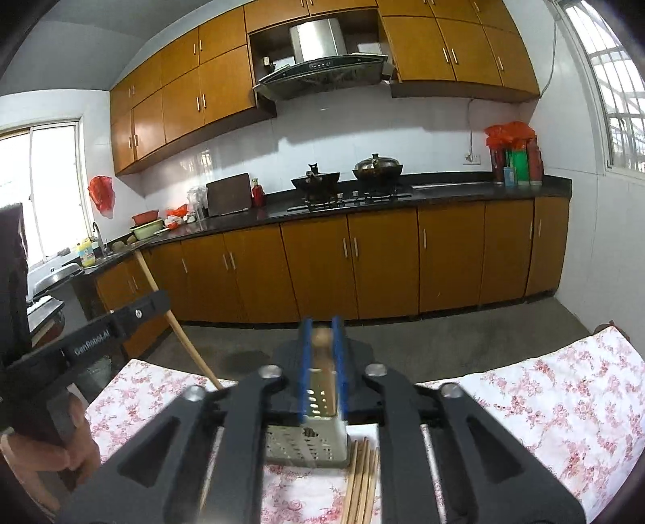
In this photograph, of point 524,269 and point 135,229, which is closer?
point 524,269

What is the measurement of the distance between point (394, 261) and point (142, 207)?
8.173 feet

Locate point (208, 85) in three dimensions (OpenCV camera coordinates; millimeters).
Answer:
(-795, -1252, 1282)

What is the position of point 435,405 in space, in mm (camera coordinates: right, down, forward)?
(37, 45, 63)

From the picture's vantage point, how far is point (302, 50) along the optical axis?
1183 millimetres

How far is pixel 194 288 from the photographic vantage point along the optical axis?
1655 mm

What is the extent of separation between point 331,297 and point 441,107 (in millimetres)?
1614

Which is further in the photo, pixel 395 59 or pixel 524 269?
pixel 524 269

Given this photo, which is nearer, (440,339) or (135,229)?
(440,339)

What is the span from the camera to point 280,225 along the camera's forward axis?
1.376m

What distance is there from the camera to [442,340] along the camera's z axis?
1241 mm

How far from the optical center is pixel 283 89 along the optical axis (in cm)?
137.2

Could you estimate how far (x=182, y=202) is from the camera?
6.739 ft

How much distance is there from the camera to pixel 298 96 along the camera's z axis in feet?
5.116

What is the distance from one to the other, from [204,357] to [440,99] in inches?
98.84

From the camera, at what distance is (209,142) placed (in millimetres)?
1827

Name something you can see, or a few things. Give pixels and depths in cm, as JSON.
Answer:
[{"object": "holder", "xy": [306, 443], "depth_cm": 21.3}, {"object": "stove", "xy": [348, 201], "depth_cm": 136.3}]

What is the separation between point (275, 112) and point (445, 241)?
4.974 ft
